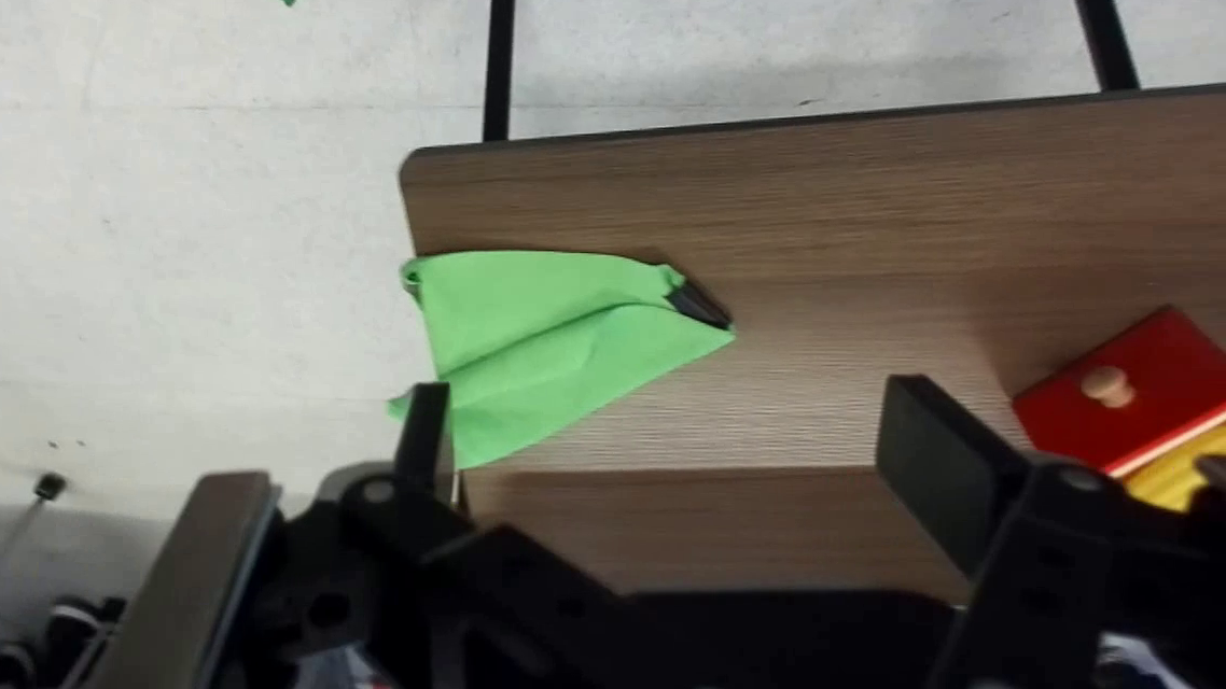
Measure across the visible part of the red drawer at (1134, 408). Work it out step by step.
Real span ≈ 7.5 cm
Endpoints: (1098, 347), (1160, 450)
Span in pixels = √((1160 − 1098)² + (450 − 347)²) = 120 px
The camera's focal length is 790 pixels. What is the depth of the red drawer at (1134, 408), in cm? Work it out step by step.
Distance from the camera = focal length × real span ÷ span in pixels = 790 × 7.5 ÷ 120 = 49.4 cm
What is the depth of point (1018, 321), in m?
0.533
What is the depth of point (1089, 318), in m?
0.525
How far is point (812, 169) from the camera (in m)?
0.504
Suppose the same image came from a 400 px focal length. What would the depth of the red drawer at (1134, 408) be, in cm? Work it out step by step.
Distance from the camera = focal length × real span ÷ span in pixels = 400 × 7.5 ÷ 120 = 25.0 cm
